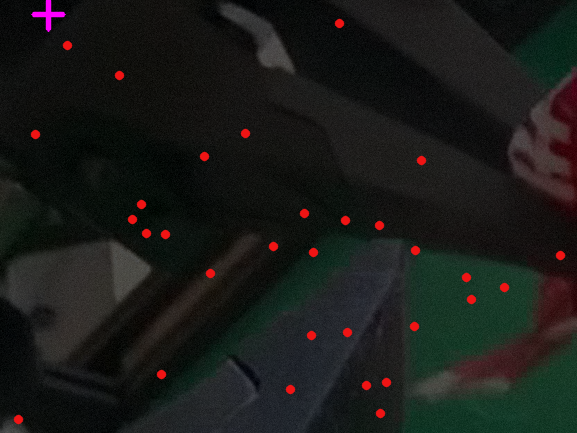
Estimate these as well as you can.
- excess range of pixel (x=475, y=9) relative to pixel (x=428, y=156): 323 mm
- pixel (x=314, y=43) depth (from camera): 147 mm
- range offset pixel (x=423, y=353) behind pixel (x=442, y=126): 302 mm
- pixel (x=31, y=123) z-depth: 122 mm
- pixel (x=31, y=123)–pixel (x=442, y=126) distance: 56 mm
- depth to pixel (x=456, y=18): 128 mm
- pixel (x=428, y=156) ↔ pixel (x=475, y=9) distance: 346 mm
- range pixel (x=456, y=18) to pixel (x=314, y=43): 27 mm
